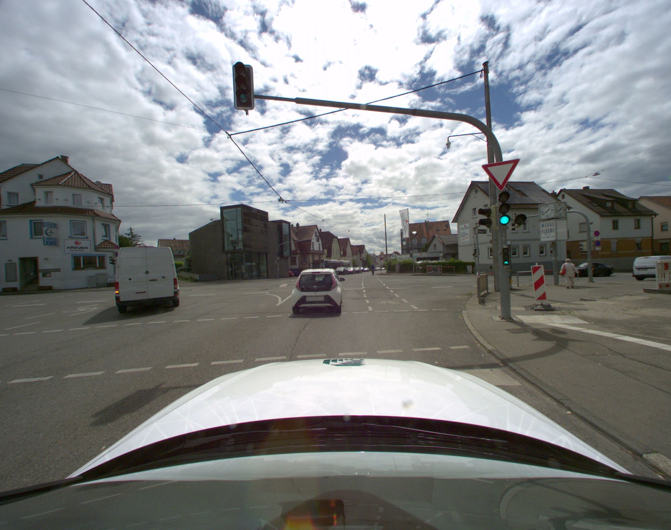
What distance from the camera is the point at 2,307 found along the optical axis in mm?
13245

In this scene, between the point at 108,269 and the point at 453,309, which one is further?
the point at 108,269

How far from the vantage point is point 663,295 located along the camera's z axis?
8.08 meters

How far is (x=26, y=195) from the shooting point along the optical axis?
2506cm

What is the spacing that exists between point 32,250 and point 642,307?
4172cm

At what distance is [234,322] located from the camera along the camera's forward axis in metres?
7.31

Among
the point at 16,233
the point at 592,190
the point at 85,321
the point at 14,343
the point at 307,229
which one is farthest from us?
the point at 307,229

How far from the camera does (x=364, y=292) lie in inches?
571

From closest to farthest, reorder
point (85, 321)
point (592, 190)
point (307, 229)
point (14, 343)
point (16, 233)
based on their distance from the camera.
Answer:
point (14, 343)
point (85, 321)
point (16, 233)
point (592, 190)
point (307, 229)

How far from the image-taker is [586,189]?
1507 inches

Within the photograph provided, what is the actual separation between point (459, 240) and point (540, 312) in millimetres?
36102

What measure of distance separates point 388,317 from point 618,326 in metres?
4.81

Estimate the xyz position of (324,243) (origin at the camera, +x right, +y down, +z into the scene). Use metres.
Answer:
(-4.11, -5.17, 67.01)

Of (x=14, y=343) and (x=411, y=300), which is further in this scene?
(x=411, y=300)

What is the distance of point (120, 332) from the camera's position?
6.56 meters

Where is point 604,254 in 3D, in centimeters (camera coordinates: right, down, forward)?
(3549, -125, 3370)

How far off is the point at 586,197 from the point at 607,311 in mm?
43226

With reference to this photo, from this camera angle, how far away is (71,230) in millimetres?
25057

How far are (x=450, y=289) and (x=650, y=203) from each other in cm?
5013

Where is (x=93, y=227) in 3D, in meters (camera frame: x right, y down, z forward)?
(-25.61, -3.65, 26.08)

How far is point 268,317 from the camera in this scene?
7767 mm

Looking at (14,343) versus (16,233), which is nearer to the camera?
(14,343)

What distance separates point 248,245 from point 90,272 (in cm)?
1578
